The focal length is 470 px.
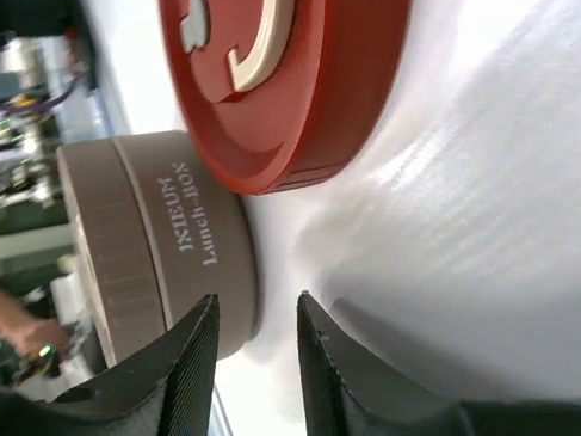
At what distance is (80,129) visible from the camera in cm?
66.2

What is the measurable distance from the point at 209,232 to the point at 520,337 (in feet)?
0.39

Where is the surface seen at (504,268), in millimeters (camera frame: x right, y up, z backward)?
(39, -9, -87)

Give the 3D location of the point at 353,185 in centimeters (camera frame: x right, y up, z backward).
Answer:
(1.6, 0.8, -12.4)

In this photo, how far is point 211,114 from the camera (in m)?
0.17

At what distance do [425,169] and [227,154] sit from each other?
75 millimetres

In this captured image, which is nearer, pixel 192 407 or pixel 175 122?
pixel 192 407

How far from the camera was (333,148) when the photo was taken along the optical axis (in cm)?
11.4

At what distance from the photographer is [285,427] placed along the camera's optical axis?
0.21 m

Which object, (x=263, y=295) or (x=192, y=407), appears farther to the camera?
(x=263, y=295)

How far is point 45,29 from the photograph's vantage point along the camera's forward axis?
1.541 ft

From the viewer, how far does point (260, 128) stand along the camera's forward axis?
138 mm

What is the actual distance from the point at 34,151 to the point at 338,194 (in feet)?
10.64

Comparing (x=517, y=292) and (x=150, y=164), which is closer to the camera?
(x=517, y=292)

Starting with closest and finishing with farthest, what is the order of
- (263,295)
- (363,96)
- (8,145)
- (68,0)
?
1. (363,96)
2. (263,295)
3. (68,0)
4. (8,145)

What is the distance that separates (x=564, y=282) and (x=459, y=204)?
0.02 metres

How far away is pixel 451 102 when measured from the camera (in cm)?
9.1

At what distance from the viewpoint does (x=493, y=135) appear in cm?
8.4

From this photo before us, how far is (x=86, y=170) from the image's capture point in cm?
17.5

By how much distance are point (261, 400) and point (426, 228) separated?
158 mm

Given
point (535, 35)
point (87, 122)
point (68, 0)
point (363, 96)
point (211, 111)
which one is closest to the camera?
point (535, 35)

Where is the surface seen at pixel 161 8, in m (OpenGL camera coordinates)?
(-0.049, 0.079, -0.176)
